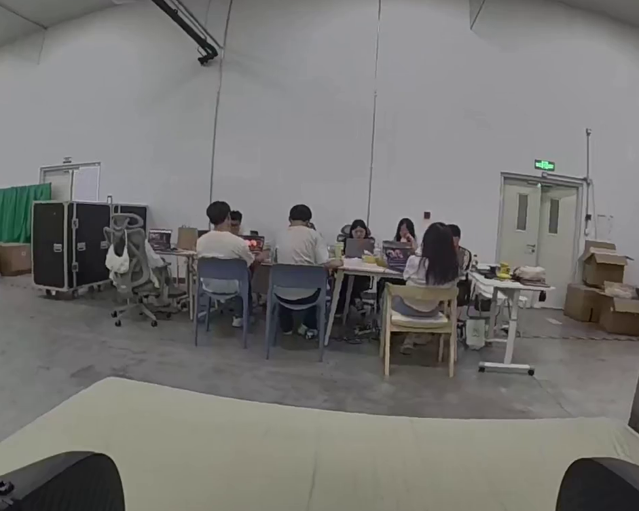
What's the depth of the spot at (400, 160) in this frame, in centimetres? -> About 575.4 centimetres.
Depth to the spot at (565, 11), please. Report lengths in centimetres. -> That's 508.2 centimetres.
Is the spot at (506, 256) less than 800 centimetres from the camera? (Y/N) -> Y
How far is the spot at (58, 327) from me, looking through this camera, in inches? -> About 132.6 inches from the camera.
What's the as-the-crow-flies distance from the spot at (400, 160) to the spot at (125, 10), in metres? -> Around 6.242 metres, point to point.
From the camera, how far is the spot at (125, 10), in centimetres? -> Maybe 616.4 centimetres.
